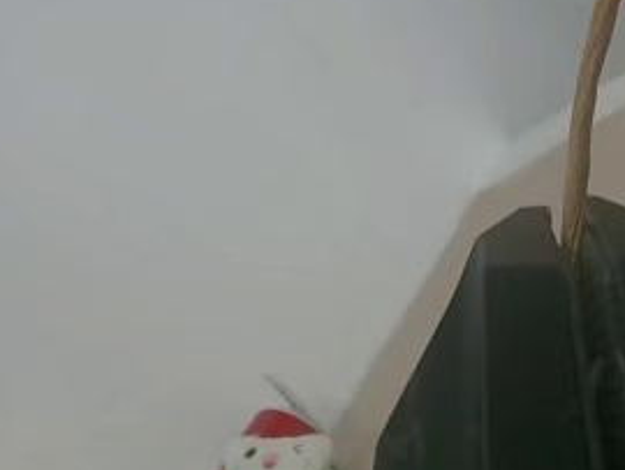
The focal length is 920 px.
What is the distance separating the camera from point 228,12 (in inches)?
32.95

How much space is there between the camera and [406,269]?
82.5 cm

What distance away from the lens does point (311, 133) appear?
832 millimetres

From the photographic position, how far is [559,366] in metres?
0.066

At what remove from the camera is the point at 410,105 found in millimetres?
892

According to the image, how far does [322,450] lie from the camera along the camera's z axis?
56.9 cm

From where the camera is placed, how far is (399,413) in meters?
0.072

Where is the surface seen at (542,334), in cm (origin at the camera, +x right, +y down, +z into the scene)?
(1.7, 0.8, 6.8)

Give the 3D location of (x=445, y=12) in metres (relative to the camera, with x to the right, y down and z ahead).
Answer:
(0.141, -0.238, 0.965)

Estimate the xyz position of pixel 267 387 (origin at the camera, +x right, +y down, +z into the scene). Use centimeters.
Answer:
(-3.2, 11.5, 72.0)

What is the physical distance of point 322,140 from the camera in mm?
835

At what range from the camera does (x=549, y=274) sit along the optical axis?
0.244ft
